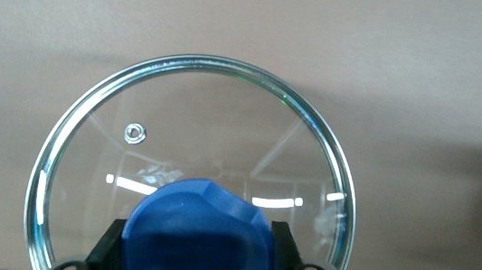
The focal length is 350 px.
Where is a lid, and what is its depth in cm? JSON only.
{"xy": [172, 118], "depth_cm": 31.9}
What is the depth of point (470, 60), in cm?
33.4
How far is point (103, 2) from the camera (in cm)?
30.2
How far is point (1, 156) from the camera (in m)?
0.32
